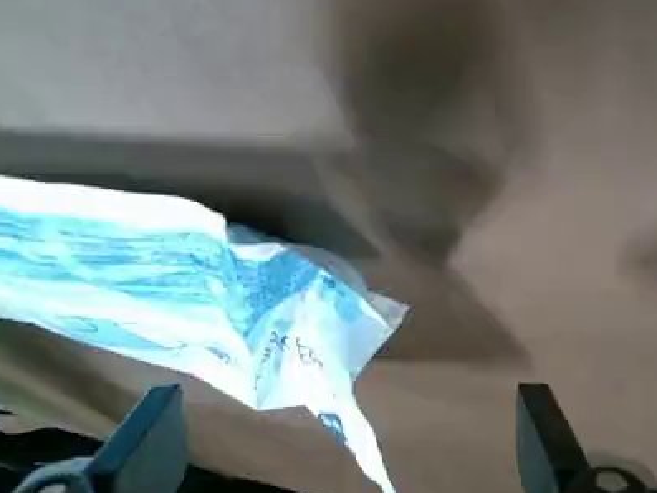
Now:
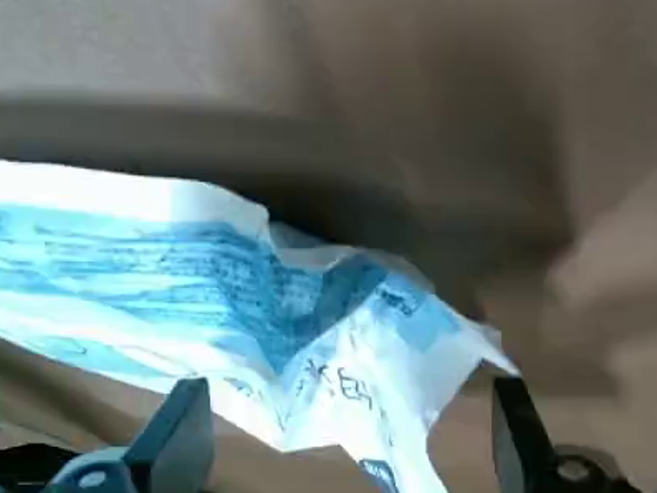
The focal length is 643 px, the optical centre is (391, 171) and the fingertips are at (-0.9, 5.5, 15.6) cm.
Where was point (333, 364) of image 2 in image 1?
[292, 335]
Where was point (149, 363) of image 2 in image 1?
[146, 336]
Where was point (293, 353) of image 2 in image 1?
[252, 324]
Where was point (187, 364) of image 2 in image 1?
[175, 336]
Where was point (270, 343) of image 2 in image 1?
[234, 316]
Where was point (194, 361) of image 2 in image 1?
[180, 333]
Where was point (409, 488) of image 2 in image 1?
[350, 433]
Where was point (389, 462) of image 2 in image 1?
[338, 413]
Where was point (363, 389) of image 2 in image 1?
[315, 355]
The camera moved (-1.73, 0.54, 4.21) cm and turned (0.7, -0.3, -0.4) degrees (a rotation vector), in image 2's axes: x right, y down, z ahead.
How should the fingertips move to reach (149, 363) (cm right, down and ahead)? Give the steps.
In image 1: (146, 336)
Lens distortion: small
With the camera's turn undone = (146, 336) rotated by (-0.7, 0.3, 0.4) degrees = (148, 342)
Parallax in y = 342 − 363 = -21 px
Pixels from centre = 342 − 171 = 171 px
Depth = (focal length × move down − pixels from centre × move ahead) / parallax = (643 × 0.54 − 171 × 4.21) / (-21) = (347.22 − 719.91) / (-21) = -372.69 / (-21) = 17.7 cm
Right of the camera = (x − centre x) × depth / focal length = (149 − 391) × 17.7 / 643 = -6.7 cm
Down from the camera = (y − centre y) × depth / focal length = (363 − 171) × 17.7 / 643 = 5.3 cm
Offset = (right, down, depth) − fingertips = (-6.7, 5.3, 17.7) − (-0.9, 5.5, 15.6) = (-5.8, -0.2, 2.1) cm
Between the fingers? no
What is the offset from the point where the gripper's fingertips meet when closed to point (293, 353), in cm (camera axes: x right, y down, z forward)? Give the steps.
In image 1: (252, 324)
Lens distortion: small
With the camera's turn undone = (252, 324) rotated by (-0.7, 0.3, 0.4) degrees = (254, 331)
Parallax in x = 254 − 293 = -39 px
Pixels from centre = 254 − 391 = -137 px
Depth = (focal length × move right − pixels from centre × move ahead) / parallax = (643 × (-1.73) − (-137) × 4.21) / (-39) = (-1112.39 − (-576.77)) / (-39) = -535.62 / (-39) = 13.7 cm
Right of the camera = (x − centre x) × depth / focal length = (293 − 391) × 13.7 / 643 = -2.1 cm
Down from the camera = (y − centre y) × depth / focal length = (353 − 171) × 13.7 / 643 = 3.9 cm
Offset = (right, down, depth) − fingertips = (-2.1, 3.9, 13.7) − (-0.9, 5.5, 15.6) = (-1.2, -1.6, -1.9) cm
Between the fingers? maybe
